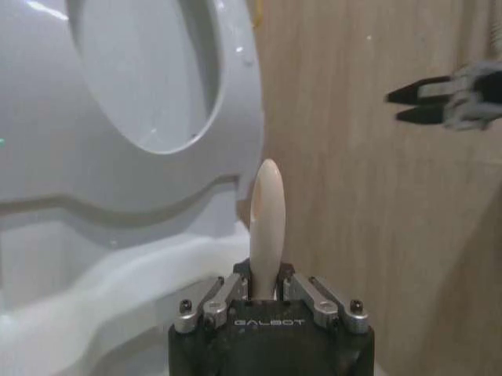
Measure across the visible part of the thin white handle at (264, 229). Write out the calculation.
Real size: about 2.4 cm
Opposite edges: (249, 229), (285, 229)
Size in pixels = 285 - 249 = 36 px
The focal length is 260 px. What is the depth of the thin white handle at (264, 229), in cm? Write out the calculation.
Depth = focal length * real size / size in pixels = 260 * 2.4 / 36 = 17.3 cm
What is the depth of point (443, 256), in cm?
57.0
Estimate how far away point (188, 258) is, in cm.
40.0
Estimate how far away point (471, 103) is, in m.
0.255
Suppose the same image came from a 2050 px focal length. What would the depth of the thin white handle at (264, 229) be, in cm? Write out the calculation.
Depth = focal length * real size / size in pixels = 2050 * 2.4 / 36 = 136.7 cm
